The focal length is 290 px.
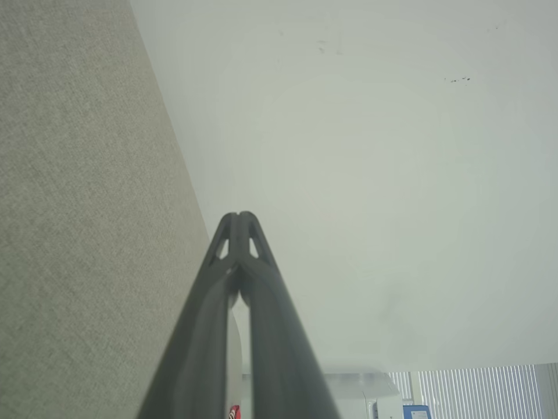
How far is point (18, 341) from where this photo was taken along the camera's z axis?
0.442 ft

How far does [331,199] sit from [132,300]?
21.32 inches

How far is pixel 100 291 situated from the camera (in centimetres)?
19.7

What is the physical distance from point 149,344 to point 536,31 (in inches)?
29.55

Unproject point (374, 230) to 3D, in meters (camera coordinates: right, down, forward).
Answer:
(0.243, 0.051, 0.767)

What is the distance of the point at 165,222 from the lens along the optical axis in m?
0.312

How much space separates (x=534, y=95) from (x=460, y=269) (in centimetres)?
48.2

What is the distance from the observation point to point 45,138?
159 mm

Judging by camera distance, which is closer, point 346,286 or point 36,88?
point 36,88

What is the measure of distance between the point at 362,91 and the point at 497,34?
240mm

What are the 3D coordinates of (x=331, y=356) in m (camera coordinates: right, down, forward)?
(0.197, 0.558, 1.131)

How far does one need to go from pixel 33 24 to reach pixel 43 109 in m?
0.055

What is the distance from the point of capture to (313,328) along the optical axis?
102.2cm

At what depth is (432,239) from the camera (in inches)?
31.12

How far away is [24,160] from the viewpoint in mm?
144

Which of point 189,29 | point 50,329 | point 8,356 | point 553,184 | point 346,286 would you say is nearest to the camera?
point 8,356

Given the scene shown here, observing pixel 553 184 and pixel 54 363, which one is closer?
pixel 54 363

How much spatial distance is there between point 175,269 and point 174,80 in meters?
0.386

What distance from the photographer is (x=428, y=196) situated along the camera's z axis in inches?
27.90

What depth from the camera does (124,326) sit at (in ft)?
0.729

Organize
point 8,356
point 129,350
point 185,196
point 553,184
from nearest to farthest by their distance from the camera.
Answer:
1. point 8,356
2. point 129,350
3. point 185,196
4. point 553,184

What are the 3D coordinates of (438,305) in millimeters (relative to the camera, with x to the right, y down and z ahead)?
(499, 302, 957)

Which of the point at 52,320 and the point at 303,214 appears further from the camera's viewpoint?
the point at 303,214
